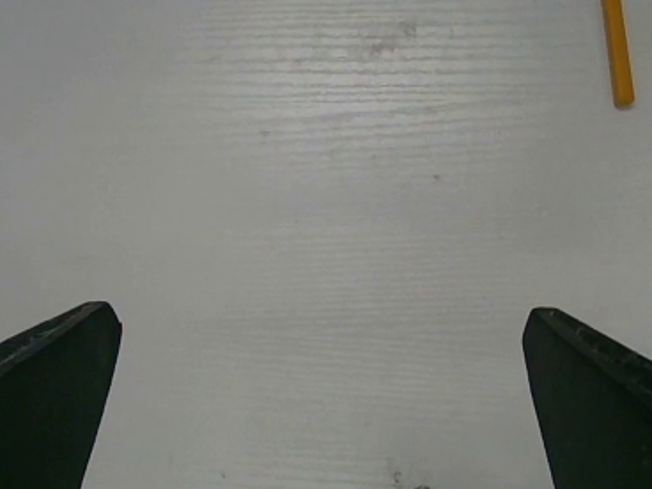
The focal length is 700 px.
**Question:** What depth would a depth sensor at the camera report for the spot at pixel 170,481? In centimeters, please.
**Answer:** about 30.3 cm

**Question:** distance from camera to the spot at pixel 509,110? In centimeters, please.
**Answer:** about 27.8 cm

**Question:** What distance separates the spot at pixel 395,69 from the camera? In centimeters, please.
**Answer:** about 28.7 cm

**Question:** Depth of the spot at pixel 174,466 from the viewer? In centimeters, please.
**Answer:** about 30.2 cm

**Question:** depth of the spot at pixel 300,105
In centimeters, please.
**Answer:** about 29.5 cm

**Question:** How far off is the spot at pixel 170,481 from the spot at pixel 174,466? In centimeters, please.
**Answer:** about 0.6 cm

